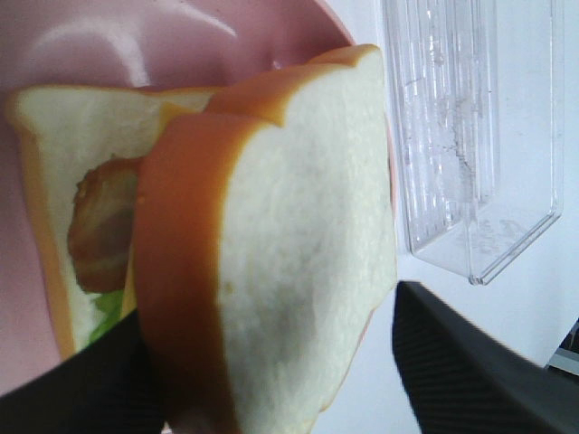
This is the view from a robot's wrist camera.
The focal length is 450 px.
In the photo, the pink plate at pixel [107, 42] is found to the left of the gripper.
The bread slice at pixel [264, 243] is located 1.7 inches from the end effector's fingertips.
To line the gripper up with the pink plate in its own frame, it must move 2.7 inches up.
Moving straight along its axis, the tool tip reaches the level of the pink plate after 2.3 inches.
